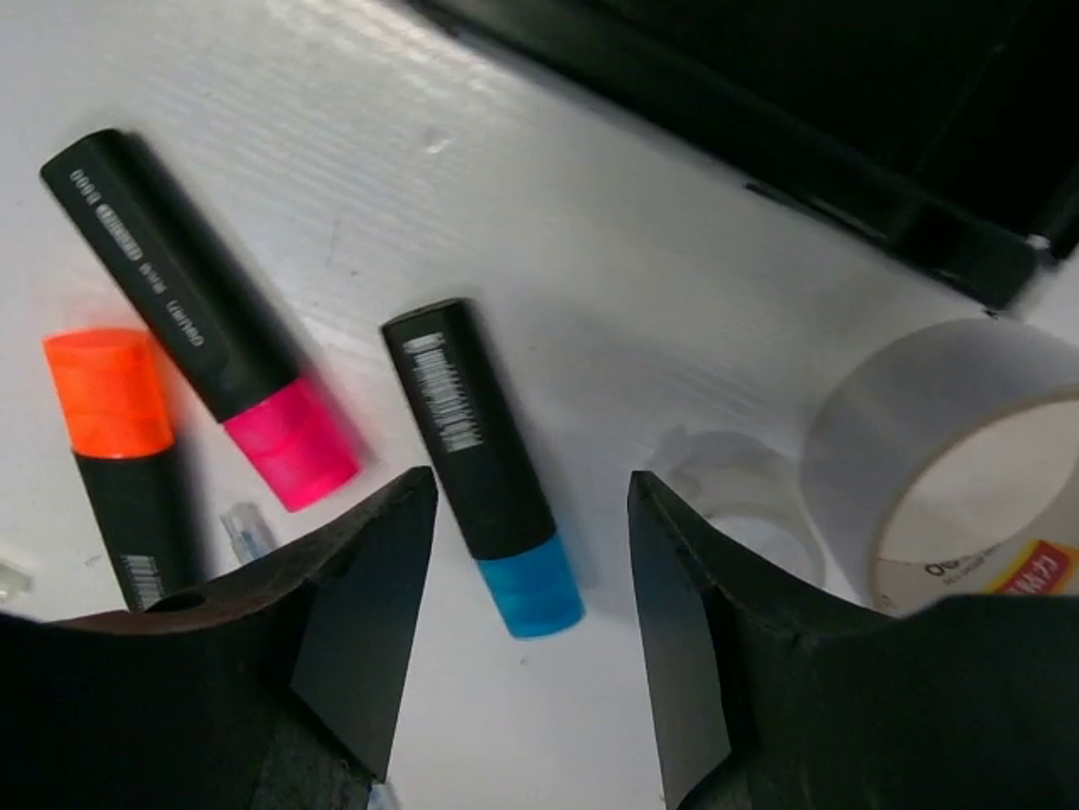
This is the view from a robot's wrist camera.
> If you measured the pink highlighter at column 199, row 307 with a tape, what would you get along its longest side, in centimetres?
10.4
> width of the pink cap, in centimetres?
2.5
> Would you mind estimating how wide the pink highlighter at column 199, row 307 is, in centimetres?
2.6
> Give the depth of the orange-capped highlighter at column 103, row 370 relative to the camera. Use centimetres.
17.2
